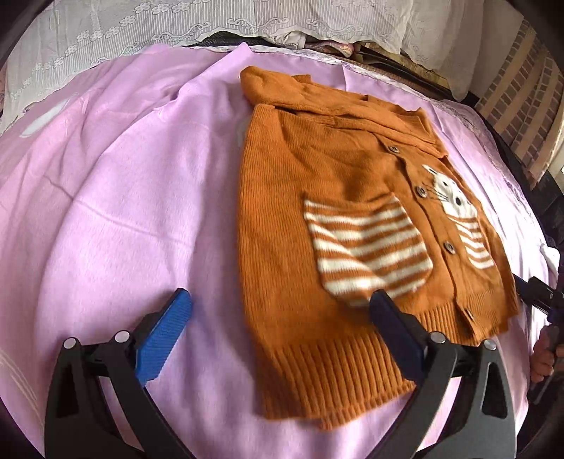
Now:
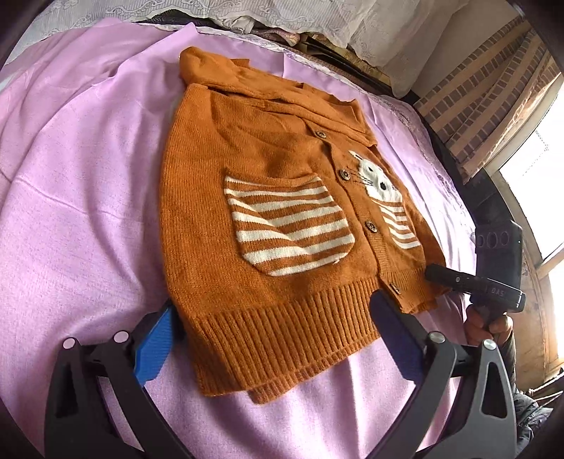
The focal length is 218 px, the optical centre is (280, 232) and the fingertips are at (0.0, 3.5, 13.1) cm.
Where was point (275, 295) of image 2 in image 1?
[353, 326]
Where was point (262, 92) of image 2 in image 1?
[330, 108]
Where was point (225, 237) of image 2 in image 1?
[305, 265]
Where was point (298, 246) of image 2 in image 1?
[377, 275]
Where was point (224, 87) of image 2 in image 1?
[291, 105]
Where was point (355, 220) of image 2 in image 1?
[433, 242]
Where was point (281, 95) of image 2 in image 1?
[349, 110]
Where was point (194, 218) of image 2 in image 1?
[274, 245]
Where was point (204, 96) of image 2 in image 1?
[273, 116]
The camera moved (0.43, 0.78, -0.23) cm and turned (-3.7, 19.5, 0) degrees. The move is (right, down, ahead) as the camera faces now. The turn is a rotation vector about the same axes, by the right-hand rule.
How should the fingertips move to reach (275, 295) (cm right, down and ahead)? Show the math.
Same point in image 1: (353, 326)
Lens distortion: too large to triangulate
Depth ≈ 11.0 cm
Right of the camera = (x − centre x) × depth ÷ focal length = (275 − 280) × 11.0 ÷ 218 = -0.3 cm
Down from the camera = (y − centre y) × depth ÷ focal length = (295 − 232) × 11.0 ÷ 218 = 3.2 cm
From the fingertips = (right, down, depth) − fingertips = (-0.3, 3.2, 11.0) − (0.0, 3.5, 13.1) = (-0.3, -0.3, -2.1) cm
Would the fingertips close on that exact spot? yes
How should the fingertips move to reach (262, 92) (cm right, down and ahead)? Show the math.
Same point in image 1: (330, 108)
Lens distortion: too large to triangulate
Depth ≈ 21.9 cm
Right of the camera ≈ -2.1 cm
Down from the camera ≈ -16.5 cm
From the fingertips = (right, down, depth) − fingertips = (-2.1, -16.5, 21.9) − (0.0, 3.5, 13.1) = (-2.1, -20.0, 8.8) cm
Would the fingertips close on that exact spot? no
